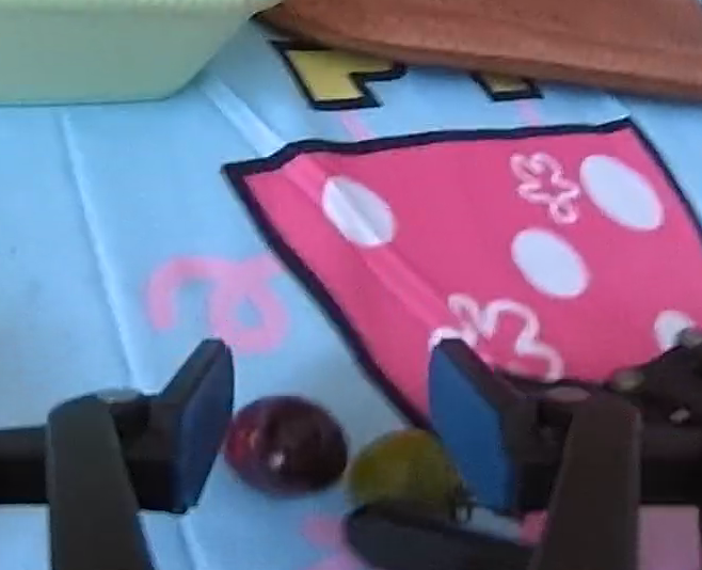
distance from the green bowl near (4, 36) to the point at (407, 553) is roughly 15.4 centimetres
Depth-wise, of the point at (683, 82) and the green bowl near (4, 36), the nearer is the green bowl near (4, 36).
Of the dark plum near (287, 444) and the point at (504, 388), the camera is farther from the dark plum near (287, 444).
In this image, the depth of the point at (319, 545) is roughly 17.7 centimetres.
From where the picture was taken, the point at (407, 553) is about 16.3 centimetres away.
The camera's distance to the point at (14, 493) comes out to 9.6 centimetres.
Going straight from the dark plum near (287, 444) to the point at (253, 244) covers 7.2 centimetres.
